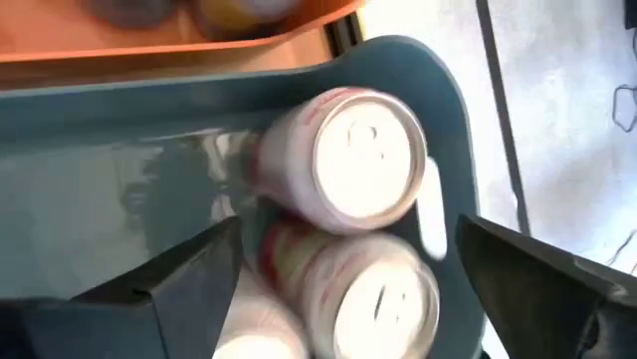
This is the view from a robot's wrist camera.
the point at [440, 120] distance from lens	17.5 cm.
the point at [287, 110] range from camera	24.1 cm.
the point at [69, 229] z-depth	19.7 cm.
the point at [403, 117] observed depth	13.8 cm.
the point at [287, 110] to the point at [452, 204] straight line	13.2 cm.
